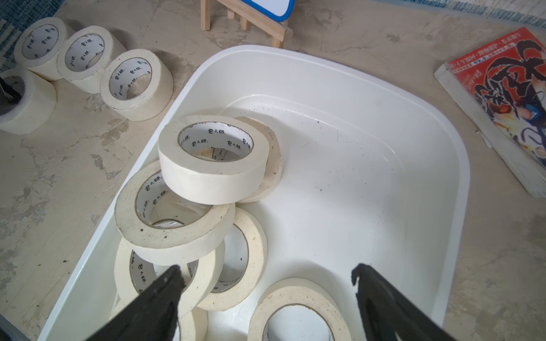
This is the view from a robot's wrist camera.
- Which object lies further away from the lens, the topmost roll near (212, 177) or the large shallow white plastic tub near (369, 177)?
A) the large shallow white plastic tub
B) the topmost roll
- A
- Please report the distance between the lens and point (198, 316).
A) 23.7 cm
B) 34.1 cm
- A
- Nearer to camera: point (87, 303), or point (275, 19)?
A) point (275, 19)
B) point (87, 303)
- B
- Does the gap between the lens and point (65, 280) exceed 20 cm?
A) Yes
B) No
- A
- Guess how far point (47, 245) is from the lens.
A) 31.8 cm
B) 54.5 cm
C) 10.9 cm
D) 18.6 cm
- A
